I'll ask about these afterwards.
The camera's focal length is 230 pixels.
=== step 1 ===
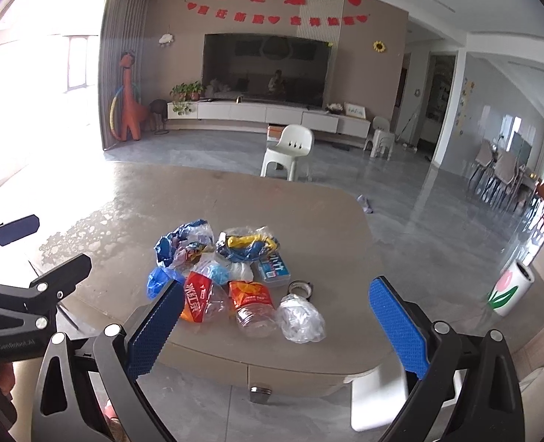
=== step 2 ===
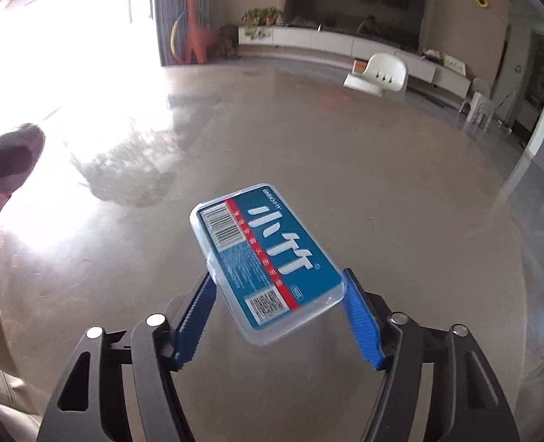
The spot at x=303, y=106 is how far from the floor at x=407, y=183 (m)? Around 0.21 metres.
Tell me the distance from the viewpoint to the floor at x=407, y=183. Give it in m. About 0.22 metres.
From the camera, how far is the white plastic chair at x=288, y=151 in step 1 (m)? Roughly 1.64 metres from the viewpoint.
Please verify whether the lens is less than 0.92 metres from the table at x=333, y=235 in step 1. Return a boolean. true
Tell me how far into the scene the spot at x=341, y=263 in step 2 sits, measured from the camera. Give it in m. Close to 0.16 metres.
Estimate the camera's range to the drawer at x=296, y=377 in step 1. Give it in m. Its depth is about 0.31 metres.
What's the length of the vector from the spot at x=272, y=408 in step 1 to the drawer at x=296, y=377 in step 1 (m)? Around 0.40 metres.
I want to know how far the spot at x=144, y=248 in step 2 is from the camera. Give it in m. Depth: 0.17 metres.
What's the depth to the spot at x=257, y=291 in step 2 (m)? It's roughly 0.10 metres from the lens.
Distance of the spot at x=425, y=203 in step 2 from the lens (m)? That's 0.20 metres.
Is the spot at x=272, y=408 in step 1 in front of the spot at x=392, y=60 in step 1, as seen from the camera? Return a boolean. true
